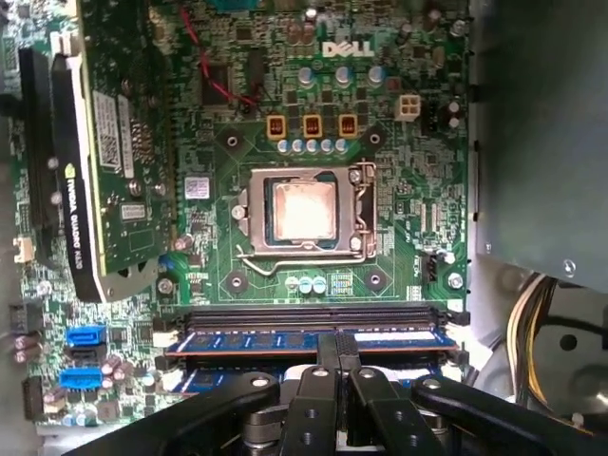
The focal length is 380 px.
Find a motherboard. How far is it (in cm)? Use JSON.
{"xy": [254, 154], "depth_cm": 20.0}
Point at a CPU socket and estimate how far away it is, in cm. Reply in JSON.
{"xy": [305, 214], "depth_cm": 19.8}
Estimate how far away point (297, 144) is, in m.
0.192
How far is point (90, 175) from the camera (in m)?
0.131
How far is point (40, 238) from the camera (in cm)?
20.3
